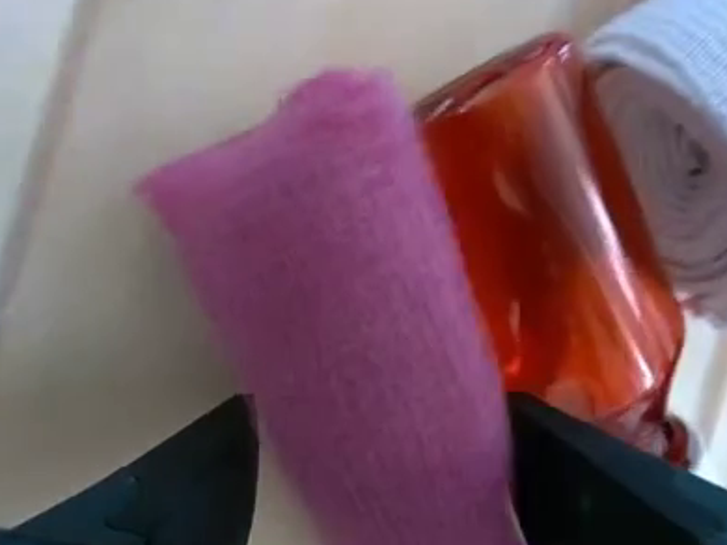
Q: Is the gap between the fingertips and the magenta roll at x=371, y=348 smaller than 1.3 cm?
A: No.
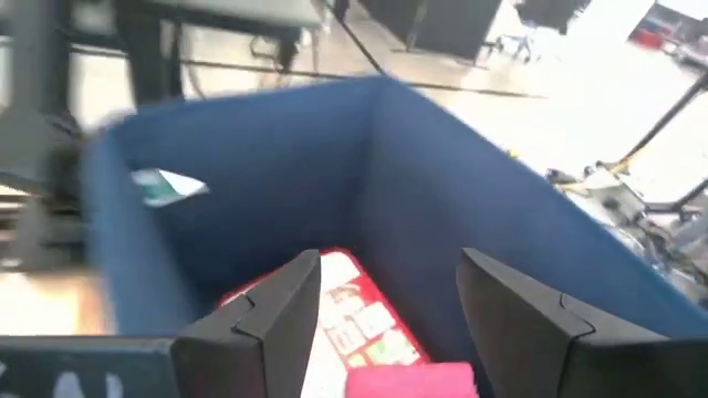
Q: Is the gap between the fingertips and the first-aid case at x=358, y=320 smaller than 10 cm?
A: No.
